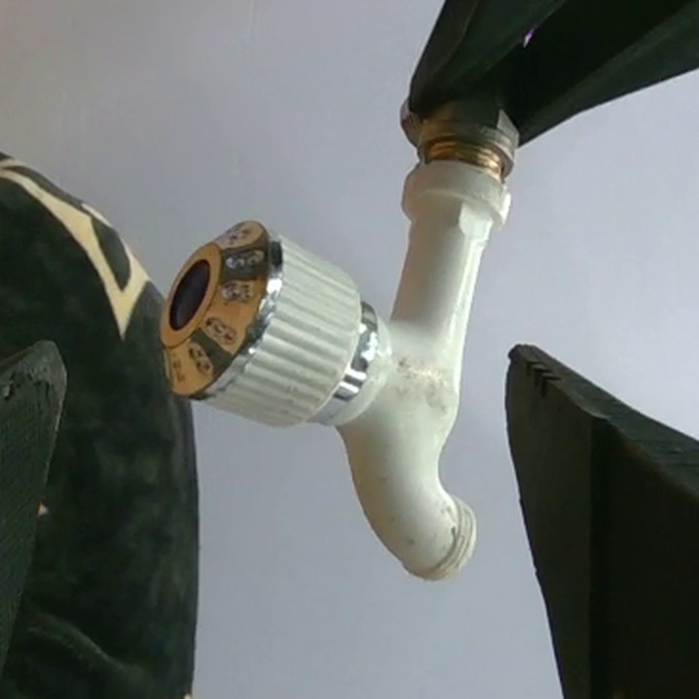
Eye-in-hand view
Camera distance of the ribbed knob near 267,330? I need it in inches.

5.8 inches.

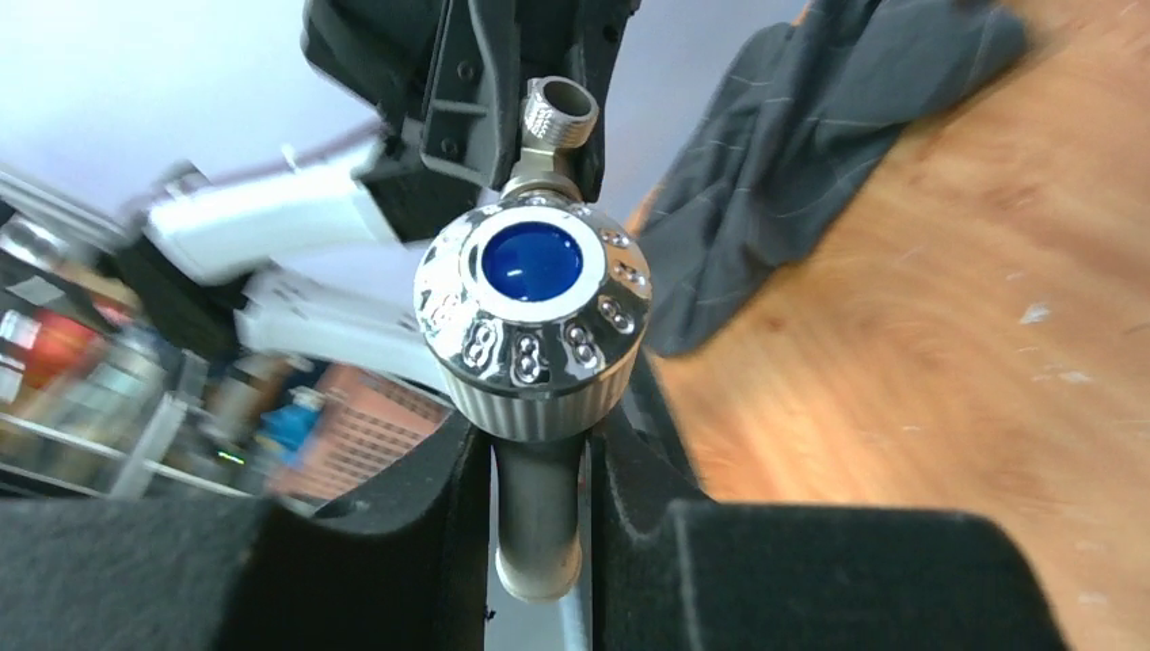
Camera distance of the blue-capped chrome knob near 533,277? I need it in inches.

3.6 inches.

